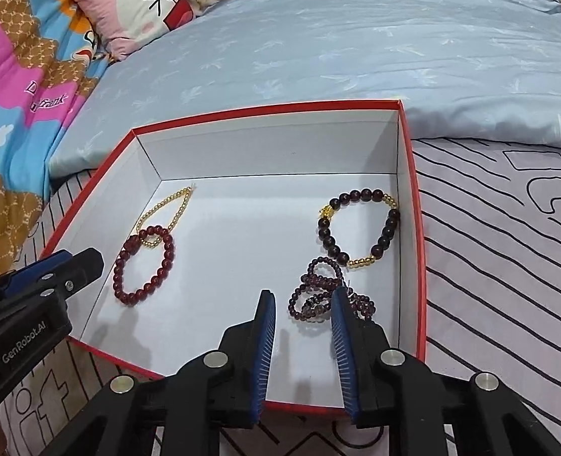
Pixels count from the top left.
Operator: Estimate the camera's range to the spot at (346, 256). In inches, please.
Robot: 7.4 inches
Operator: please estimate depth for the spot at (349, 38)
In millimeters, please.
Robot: 376 millimeters
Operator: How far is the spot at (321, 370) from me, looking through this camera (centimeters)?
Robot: 15.1 centimeters
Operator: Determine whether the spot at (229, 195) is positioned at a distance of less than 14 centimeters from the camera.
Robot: nope
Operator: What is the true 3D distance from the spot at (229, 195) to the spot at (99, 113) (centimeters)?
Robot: 32.1 centimeters
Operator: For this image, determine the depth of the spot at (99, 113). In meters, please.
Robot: 0.405 meters
